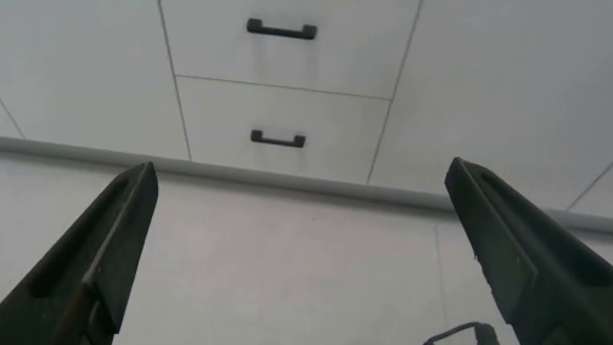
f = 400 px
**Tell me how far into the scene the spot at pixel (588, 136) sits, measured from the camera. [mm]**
714 mm.

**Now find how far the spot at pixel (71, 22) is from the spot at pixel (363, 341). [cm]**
74.0 cm.

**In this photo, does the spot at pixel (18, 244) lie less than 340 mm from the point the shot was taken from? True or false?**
False.

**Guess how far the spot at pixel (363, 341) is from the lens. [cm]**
71.9 cm.

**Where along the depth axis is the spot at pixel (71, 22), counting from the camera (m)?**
0.616 m.

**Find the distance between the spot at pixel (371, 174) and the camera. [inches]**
32.1 in.

